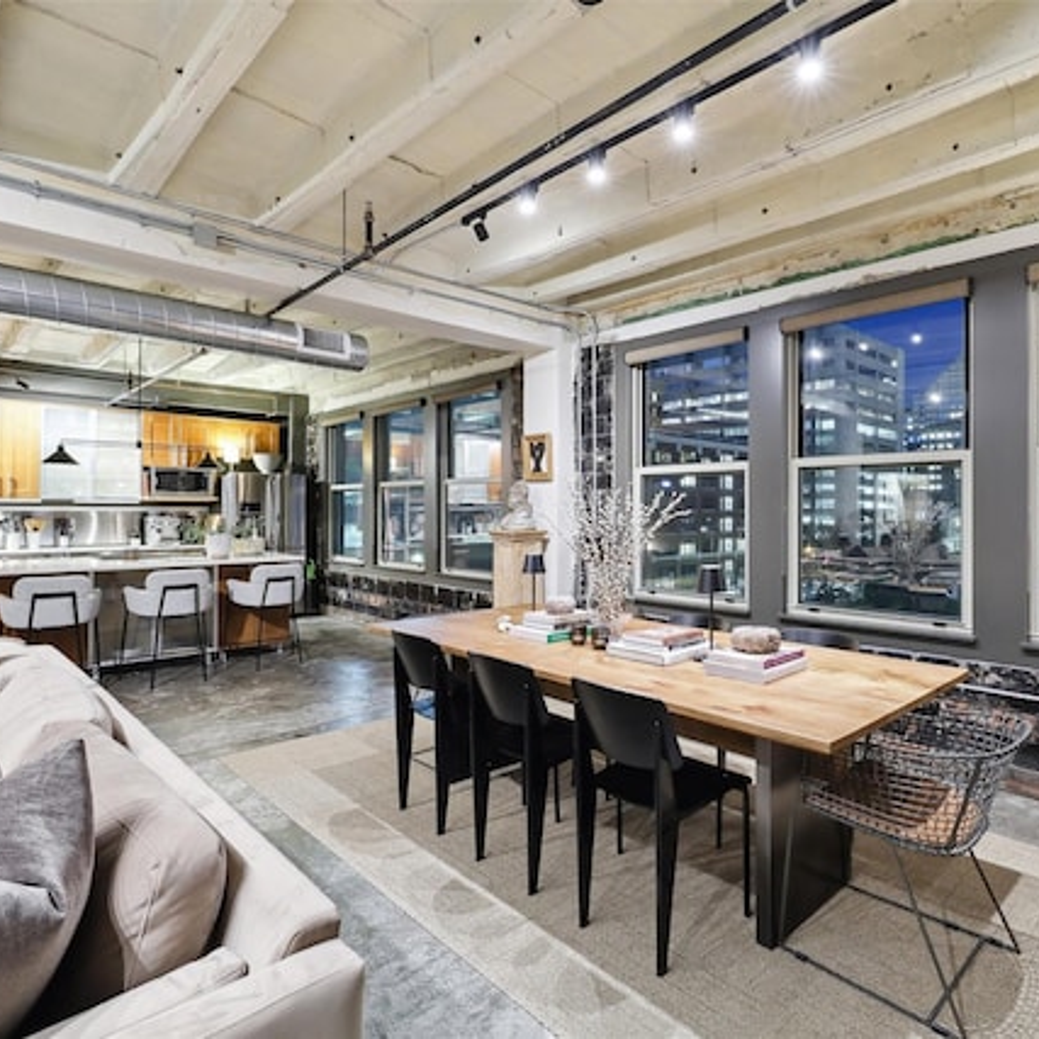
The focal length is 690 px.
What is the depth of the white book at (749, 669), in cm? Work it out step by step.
Opposite edges: (702, 664), (807, 663)
Physical span ≈ 37.4 cm
Span in pixels = √((807 − 702)² + (664 − 663)²) = 105 px
Depth = focal length × physical span ÷ span in pixels = 690 × 37.4 ÷ 105 = 245.8 cm
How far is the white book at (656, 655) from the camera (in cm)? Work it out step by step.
Opposite edges: (607, 652), (704, 655)
Physical span ≈ 38.7 cm
Span in pixels = √((704 − 607)² + (655 − 652)²) = 97 px
Depth = focal length × physical span ÷ span in pixels = 690 × 38.7 ÷ 97 = 275.3 cm
